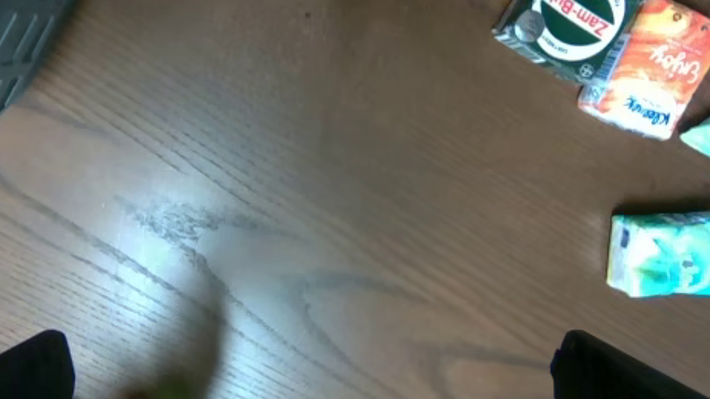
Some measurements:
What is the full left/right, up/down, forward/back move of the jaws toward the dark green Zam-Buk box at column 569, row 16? right: 15.2 centimetres; up: 3.4 centimetres; forward: 23.1 centimetres
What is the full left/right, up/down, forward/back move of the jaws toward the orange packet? right: 21.0 centimetres; up: 1.6 centimetres; forward: 22.2 centimetres
